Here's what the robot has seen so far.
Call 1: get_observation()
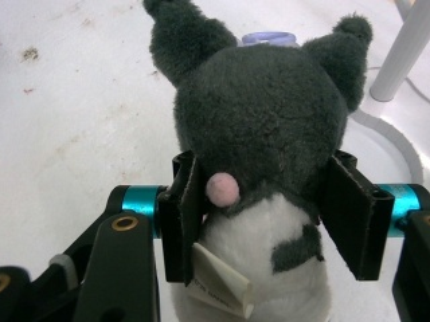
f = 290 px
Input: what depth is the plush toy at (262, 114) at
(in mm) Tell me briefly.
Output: The plush toy at (262, 114) sits about 76 millimetres away.
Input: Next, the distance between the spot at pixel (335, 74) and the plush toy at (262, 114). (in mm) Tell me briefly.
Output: Straight line: 31 millimetres.
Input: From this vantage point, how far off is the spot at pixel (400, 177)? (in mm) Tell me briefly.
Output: The spot at pixel (400, 177) sits about 222 millimetres away.
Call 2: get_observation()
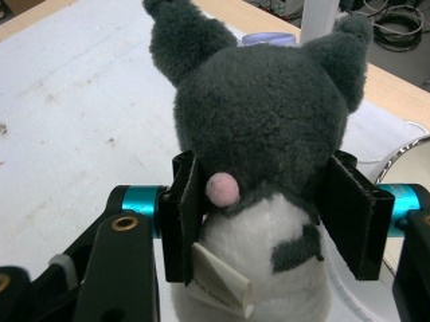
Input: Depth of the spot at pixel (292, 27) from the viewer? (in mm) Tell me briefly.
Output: Estimated at 426 millimetres.
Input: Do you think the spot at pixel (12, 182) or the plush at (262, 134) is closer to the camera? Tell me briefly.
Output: The closer one is the plush at (262, 134).
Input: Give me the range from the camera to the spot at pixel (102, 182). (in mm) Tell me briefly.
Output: It's about 328 millimetres away.
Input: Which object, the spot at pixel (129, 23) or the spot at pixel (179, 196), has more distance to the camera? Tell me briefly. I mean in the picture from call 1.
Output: Farther: the spot at pixel (129, 23)
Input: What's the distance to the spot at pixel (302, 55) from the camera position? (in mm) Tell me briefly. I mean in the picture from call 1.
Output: I'd estimate 85 millimetres.
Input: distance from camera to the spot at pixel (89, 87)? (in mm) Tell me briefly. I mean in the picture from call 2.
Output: The spot at pixel (89, 87) sits about 408 millimetres away.
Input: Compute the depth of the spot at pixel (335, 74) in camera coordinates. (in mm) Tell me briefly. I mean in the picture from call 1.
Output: 88 millimetres from the camera.
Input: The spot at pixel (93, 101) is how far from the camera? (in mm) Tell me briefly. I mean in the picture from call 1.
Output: 295 millimetres or so.
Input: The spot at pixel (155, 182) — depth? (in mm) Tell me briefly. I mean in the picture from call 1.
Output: The camera is 246 millimetres from the spot at pixel (155, 182).
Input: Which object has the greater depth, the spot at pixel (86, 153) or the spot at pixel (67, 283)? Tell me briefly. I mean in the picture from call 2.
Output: That's the spot at pixel (86, 153).
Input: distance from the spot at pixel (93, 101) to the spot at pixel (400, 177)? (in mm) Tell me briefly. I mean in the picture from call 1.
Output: Approximately 285 millimetres.
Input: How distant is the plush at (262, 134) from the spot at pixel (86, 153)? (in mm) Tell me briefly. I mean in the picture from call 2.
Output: It comes to 319 millimetres.
